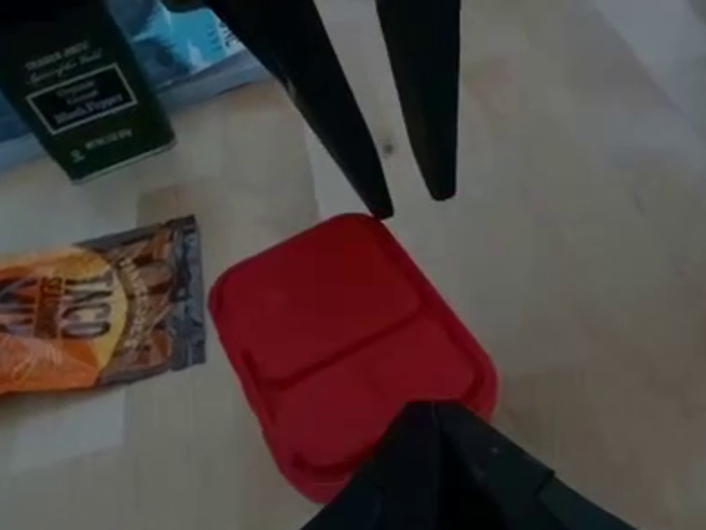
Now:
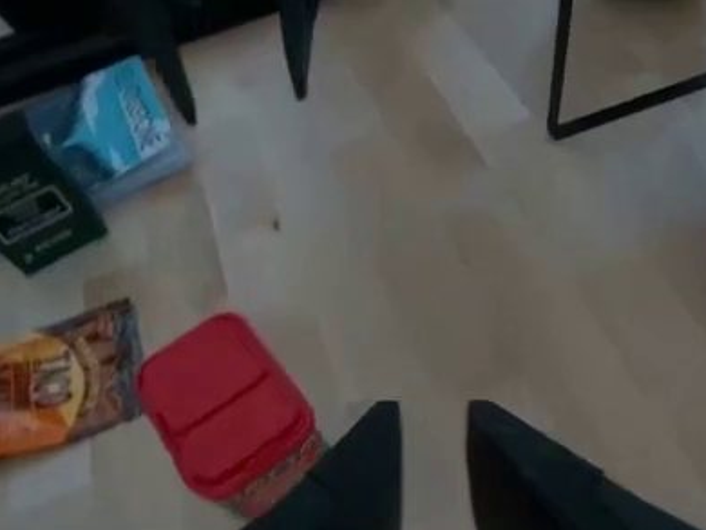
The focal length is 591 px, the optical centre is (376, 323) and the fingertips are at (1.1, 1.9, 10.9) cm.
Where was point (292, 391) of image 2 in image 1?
[465, 339]
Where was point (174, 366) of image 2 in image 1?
[278, 276]
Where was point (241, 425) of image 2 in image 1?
[380, 384]
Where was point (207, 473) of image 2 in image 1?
[316, 453]
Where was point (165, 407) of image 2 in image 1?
[255, 343]
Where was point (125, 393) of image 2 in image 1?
[177, 332]
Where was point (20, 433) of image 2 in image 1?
[39, 367]
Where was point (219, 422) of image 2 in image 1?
[343, 374]
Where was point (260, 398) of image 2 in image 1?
[412, 344]
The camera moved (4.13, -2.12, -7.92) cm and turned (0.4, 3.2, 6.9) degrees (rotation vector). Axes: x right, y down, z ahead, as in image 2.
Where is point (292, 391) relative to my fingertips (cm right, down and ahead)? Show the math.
In image 1: (465, 339)
Lens distortion: small
With the camera's turn undone = (465, 339) rotated by (-0.4, -3.2, -6.9) degrees = (433, 334)
Shift in x = 433 − 292 = 141 px
Pixels from centre = 433 − 376 = 57 px
Depth = (focal length × move right − pixels from centre × move ahead) / shift = (591 × 4.13 − 57 × (-7.92)) / 141 = (2440.83 − (-451.44)) / 141 = 2892.27 / 141 = 20.5 cm
Right of the camera = (x − centre x) × depth / focal length = (292 − 376) × 20.5 / 591 = -2.9 cm
Down from the camera = (y − centre y) × depth / focal length = (391 − 323) × 20.5 / 591 = 2.4 cm
Offset = (right, down, depth) − fingertips = (-2.9, 2.4, 20.5) − (1.1, 1.9, 10.9) = (-4.0, 0.5, 9.6) cm
Between the fingers? no
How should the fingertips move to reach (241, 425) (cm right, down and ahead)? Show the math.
In image 1: (380, 384)
Lens distortion: small
With the camera's turn undone = (380, 384) rotated by (-0.4, -3.2, -6.9) degrees = (355, 389)
Shift in x = 355 − 241 = 114 px
Pixels from centre = 355 − 376 = -21 px
Depth = (focal length × move right − pixels from centre × move ahead) / shift = (591 × 4.13 − (-21) × (-7.92)) / 114 = (2440.83 − 166.32) / 114 = 2274.51 / 114 = 20.0 cm
Right of the camera = (x − centre x) × depth / focal length = (241 − 376) × 20.0 / 591 = -4.6 cm
Down from the camera = (y − centre y) × depth / focal length = (425 − 323) × 20.0 / 591 = 3.5 cm
Offset = (right, down, depth) − fingertips = (-4.6, 3.5, 20.0) − (1.1, 1.9, 10.9) = (-5.7, 1.6, 9.1) cm
Between the fingers? no
